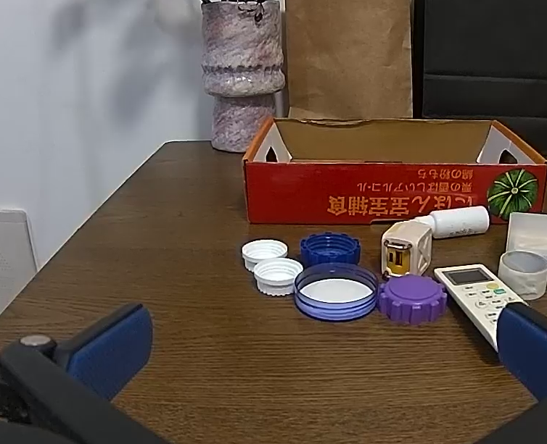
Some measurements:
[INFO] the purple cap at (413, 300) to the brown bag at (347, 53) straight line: 54.9cm
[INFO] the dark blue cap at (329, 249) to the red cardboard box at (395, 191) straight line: 10.9cm
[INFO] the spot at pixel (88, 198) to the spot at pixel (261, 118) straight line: 42.6cm
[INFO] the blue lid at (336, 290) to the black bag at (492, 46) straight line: 54.9cm
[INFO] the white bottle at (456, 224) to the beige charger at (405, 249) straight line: 11.1cm
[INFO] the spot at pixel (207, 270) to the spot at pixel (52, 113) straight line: 67.3cm
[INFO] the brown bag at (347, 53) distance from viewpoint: 83.9cm
